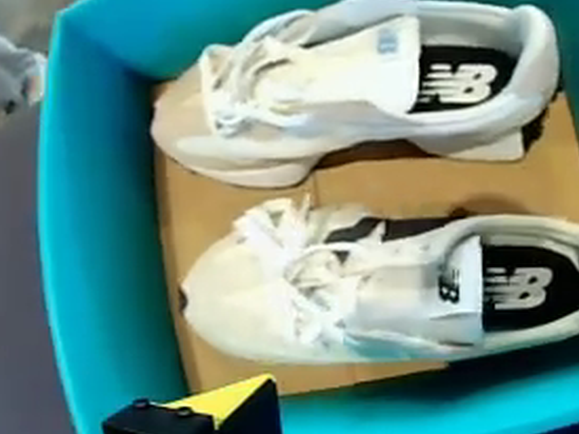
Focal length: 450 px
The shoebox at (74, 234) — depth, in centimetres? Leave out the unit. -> 27.2
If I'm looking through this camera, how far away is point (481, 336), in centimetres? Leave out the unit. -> 19.7
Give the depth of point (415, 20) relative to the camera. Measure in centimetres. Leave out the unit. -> 23.7
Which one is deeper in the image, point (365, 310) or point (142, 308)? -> point (142, 308)
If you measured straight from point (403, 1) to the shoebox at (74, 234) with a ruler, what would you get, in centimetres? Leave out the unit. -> 25.1
